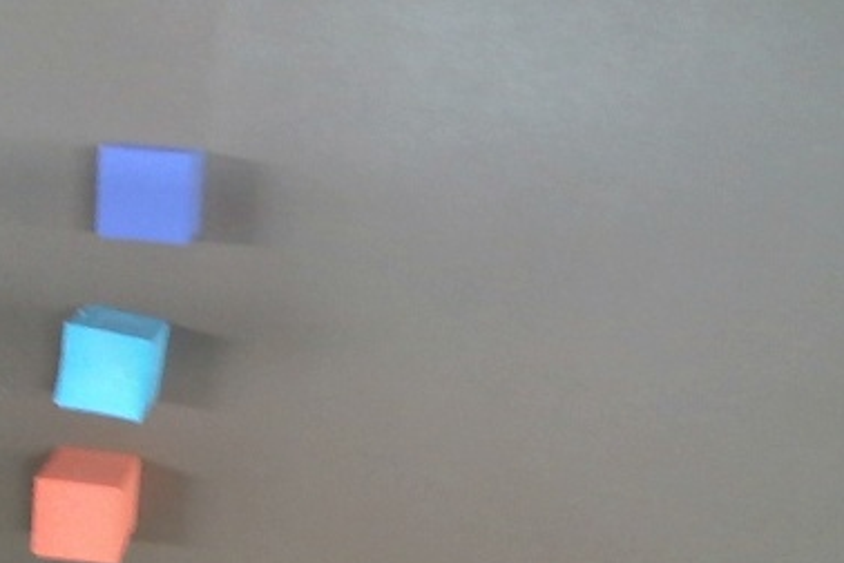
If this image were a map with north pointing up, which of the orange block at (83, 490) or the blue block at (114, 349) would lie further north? The blue block
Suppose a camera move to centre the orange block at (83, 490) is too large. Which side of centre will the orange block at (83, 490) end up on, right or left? Right
